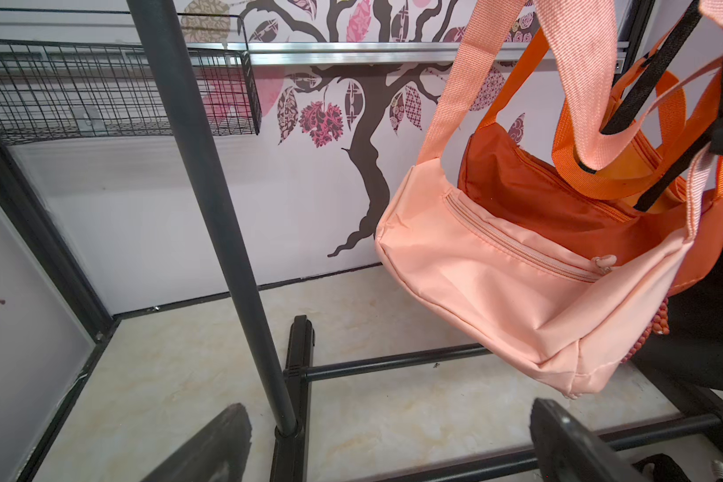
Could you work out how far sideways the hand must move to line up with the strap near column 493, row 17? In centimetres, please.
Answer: 8.8 centimetres right to line up with the strap near column 493, row 17.
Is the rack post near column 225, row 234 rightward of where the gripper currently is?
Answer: No
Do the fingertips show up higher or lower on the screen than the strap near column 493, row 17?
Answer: The fingertips are lower in the picture.
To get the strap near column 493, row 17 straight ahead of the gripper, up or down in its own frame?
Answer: To aim directly at the strap near column 493, row 17, the end effector must shift, in its own frame, up.
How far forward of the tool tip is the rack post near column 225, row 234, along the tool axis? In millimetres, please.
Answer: Around 148 millimetres to go.
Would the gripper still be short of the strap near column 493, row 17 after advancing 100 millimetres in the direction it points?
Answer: Yes
